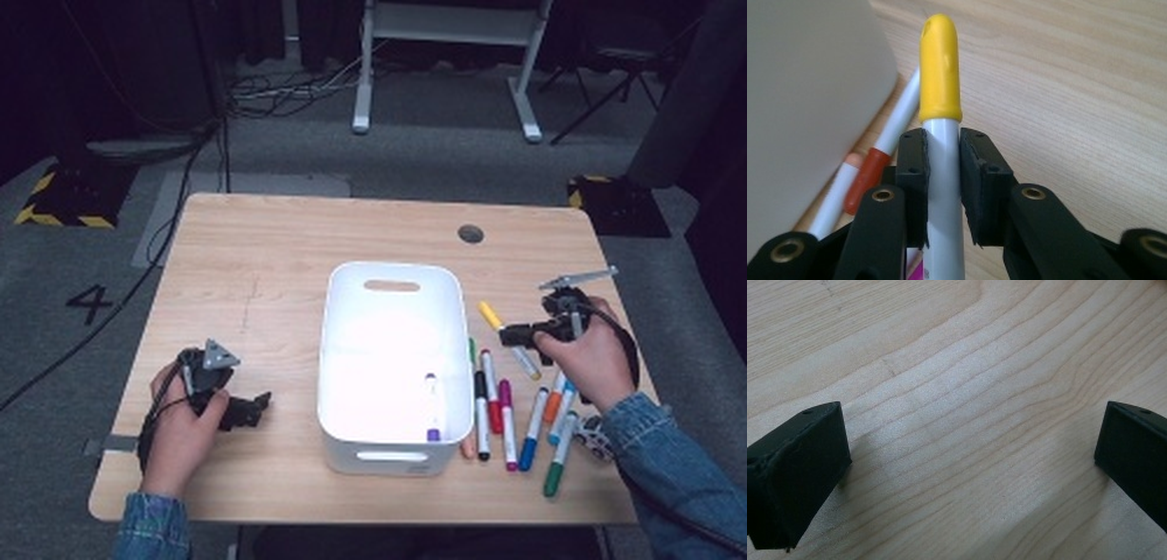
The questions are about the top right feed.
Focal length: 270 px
| distance the red-capped marker at (867, 178) to the yellow cap at (940, 69) (mm) | 106 |
| the red-capped marker at (867, 178) depth from viewpoint (mm) | 181 |
| true width of the yellow cap at (940, 69) (mm) | 15 |
